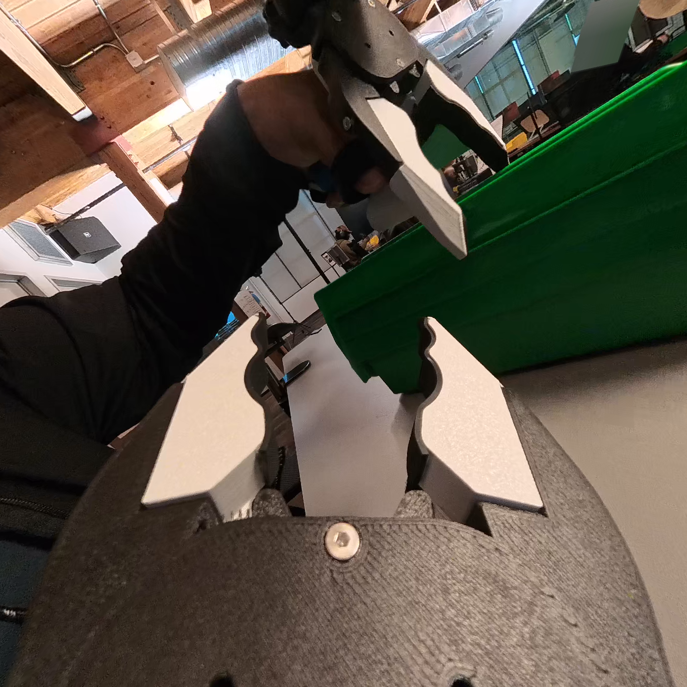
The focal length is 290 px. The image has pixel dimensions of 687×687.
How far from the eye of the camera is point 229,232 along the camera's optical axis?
0.269 m

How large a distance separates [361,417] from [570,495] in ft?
0.817

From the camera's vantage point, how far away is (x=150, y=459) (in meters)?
0.067

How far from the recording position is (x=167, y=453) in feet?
0.224

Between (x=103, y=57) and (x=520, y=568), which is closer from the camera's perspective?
(x=520, y=568)

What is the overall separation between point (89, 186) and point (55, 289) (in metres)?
1.764

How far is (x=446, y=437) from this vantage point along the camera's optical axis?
0.075m

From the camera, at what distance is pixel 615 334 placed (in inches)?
6.98

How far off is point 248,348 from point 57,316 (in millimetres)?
310

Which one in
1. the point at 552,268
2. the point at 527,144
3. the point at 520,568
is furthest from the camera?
the point at 527,144

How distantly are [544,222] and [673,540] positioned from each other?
14.9 centimetres

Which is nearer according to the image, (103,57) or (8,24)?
(8,24)

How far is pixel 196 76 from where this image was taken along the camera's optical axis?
212.7 cm

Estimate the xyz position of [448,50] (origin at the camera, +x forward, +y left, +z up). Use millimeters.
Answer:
(4962, -1808, 5036)

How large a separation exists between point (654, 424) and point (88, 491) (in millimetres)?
218

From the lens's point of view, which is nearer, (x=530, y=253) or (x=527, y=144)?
(x=530, y=253)

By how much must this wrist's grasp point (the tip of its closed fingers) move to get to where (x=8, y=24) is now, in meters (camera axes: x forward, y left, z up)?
(1.541, 1.970, 1.858)

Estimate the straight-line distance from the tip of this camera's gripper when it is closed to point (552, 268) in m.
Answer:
0.129

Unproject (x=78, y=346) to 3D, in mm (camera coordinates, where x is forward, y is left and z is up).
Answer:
(288, 265, -3)

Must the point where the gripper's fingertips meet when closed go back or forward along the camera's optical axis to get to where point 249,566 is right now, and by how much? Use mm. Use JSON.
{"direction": "back", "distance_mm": 106}

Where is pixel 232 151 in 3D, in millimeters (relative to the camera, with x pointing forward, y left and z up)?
(224, 87, 149)

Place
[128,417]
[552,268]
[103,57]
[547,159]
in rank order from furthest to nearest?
[103,57]
[128,417]
[552,268]
[547,159]

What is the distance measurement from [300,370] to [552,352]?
44.9cm

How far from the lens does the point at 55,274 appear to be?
2911mm

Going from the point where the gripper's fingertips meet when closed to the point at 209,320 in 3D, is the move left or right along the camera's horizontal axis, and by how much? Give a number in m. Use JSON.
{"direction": "left", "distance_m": 0.155}

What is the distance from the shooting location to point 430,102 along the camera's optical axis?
201 millimetres

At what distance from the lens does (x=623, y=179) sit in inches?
5.40
